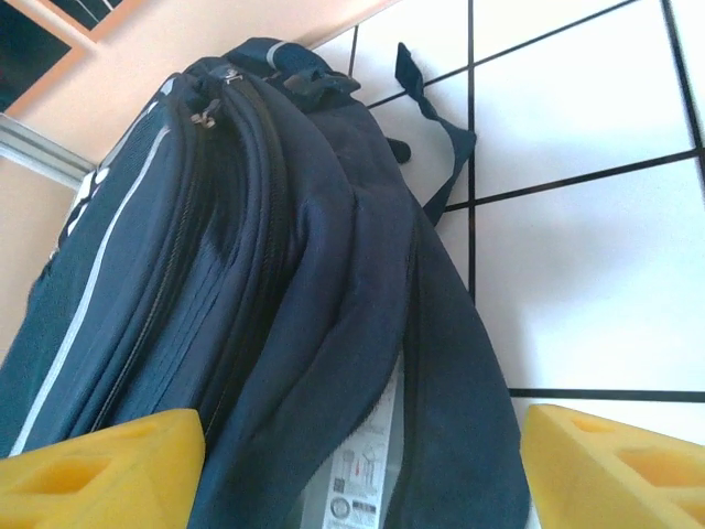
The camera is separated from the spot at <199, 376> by 11.7 cm.
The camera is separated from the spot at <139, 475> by 6.8 cm.
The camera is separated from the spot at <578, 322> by 18.5 cm.
